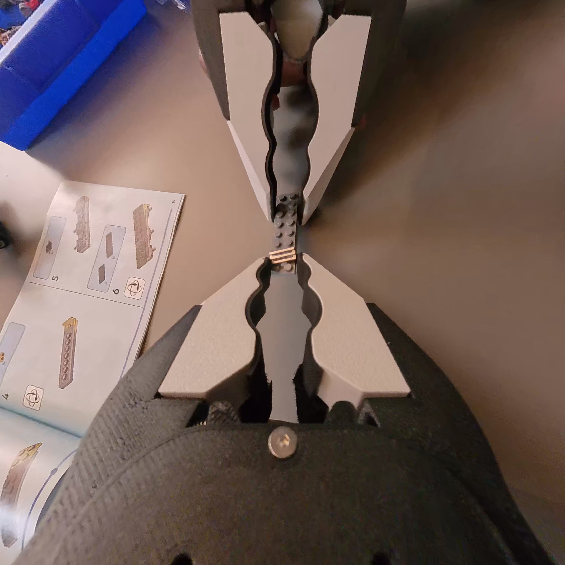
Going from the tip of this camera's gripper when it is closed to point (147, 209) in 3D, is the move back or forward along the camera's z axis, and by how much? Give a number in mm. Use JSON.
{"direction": "forward", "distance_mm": 45}

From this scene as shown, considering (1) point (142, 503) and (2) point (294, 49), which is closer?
(1) point (142, 503)

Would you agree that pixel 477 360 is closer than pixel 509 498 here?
No

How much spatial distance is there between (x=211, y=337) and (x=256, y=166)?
10.7 centimetres

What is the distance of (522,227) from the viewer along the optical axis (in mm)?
147

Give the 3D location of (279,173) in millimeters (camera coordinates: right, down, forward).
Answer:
(-2, -84, 183)

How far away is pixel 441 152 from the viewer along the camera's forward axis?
164 millimetres

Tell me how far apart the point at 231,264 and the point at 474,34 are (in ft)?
0.805

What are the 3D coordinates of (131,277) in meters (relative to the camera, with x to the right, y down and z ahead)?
(-0.120, -0.004, 0.189)

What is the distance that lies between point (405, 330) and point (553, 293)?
8.5cm

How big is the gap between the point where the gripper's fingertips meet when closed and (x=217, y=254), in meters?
0.057

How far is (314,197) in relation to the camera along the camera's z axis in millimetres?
151

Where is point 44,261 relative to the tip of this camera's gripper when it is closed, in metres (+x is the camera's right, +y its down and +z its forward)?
(-0.207, -0.002, 0.053)

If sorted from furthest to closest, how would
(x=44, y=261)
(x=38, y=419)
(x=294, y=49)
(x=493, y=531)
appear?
(x=44, y=261) > (x=38, y=419) > (x=294, y=49) > (x=493, y=531)

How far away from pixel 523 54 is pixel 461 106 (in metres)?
0.054

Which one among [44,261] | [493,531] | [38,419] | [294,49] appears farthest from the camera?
[44,261]

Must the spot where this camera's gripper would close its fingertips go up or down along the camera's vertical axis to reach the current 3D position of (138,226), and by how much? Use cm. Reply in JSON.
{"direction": "up", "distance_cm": 3.0}

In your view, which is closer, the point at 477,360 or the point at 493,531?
the point at 493,531

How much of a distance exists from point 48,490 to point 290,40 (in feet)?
0.913

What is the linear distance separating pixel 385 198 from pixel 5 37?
425 millimetres

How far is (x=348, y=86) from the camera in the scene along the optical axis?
0.383 feet

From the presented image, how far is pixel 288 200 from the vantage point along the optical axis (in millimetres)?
167

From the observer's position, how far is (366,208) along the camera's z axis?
0.166 meters

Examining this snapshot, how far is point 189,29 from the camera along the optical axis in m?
0.223

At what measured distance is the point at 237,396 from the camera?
0.071 metres

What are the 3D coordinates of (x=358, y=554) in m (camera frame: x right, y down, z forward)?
(0.012, 0.043, 0.037)

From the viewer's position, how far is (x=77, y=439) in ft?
0.529
